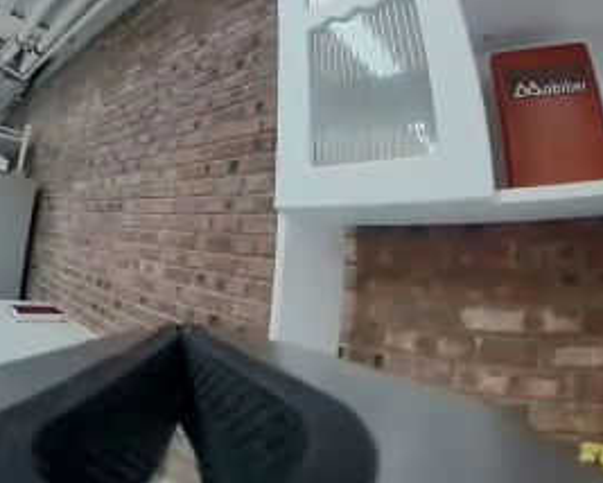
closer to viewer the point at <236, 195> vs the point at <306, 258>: the point at <306, 258>
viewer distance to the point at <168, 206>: 1168 mm
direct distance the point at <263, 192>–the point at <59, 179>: 1612 mm
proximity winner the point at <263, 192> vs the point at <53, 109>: the point at <263, 192>
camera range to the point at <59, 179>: 1755 mm
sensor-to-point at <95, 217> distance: 1450 mm
